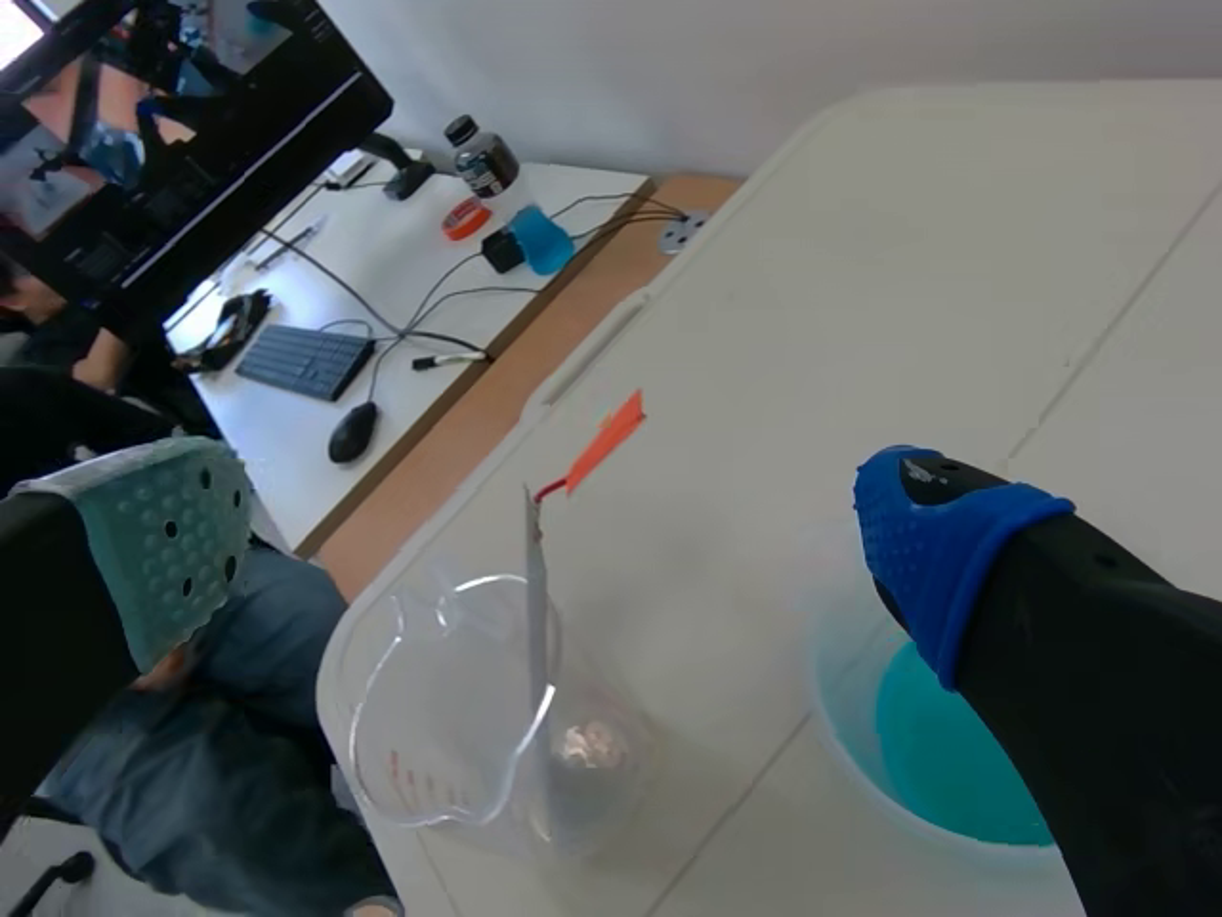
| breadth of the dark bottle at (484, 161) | 66 millimetres |
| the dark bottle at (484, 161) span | 96 millimetres |
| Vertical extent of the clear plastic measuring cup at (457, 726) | 93 millimetres |
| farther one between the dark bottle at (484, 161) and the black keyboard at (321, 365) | the black keyboard |
